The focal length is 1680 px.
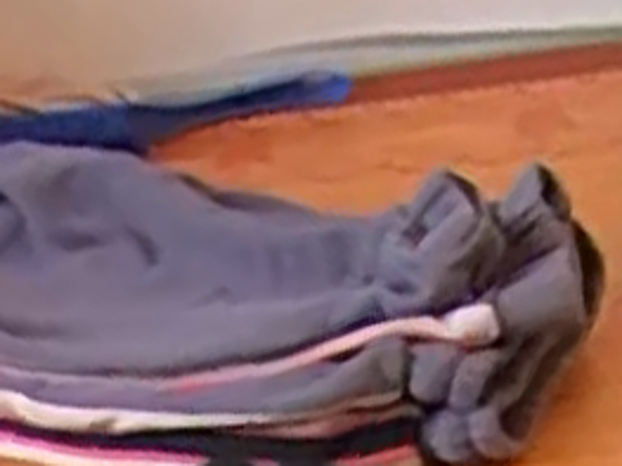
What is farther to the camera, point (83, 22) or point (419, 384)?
point (83, 22)

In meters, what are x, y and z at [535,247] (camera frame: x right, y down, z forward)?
(0.099, 0.006, 0.755)

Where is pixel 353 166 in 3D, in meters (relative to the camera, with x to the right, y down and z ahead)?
(0.028, -0.044, 1.119)

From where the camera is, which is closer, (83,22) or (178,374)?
(178,374)

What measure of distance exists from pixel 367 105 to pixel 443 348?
1.442 ft

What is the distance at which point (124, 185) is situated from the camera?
957 mm

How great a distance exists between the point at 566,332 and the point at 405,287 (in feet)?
0.240

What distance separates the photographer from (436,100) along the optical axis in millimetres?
1132

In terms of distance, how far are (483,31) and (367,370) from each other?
46.6 cm

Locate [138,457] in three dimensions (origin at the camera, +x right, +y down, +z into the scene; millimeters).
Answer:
(-78, 101, 752)

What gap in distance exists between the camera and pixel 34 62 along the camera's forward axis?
132.4cm

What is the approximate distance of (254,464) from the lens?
730mm

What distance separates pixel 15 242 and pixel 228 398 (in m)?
0.273

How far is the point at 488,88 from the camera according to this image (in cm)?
111.4

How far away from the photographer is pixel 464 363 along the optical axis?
0.735 metres

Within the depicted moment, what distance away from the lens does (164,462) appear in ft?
2.445

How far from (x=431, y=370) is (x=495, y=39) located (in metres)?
0.433

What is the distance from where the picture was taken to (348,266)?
852 millimetres

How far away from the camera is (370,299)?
0.759 meters

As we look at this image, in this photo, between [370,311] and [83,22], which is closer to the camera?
[370,311]

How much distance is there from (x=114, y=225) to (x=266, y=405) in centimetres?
24.6
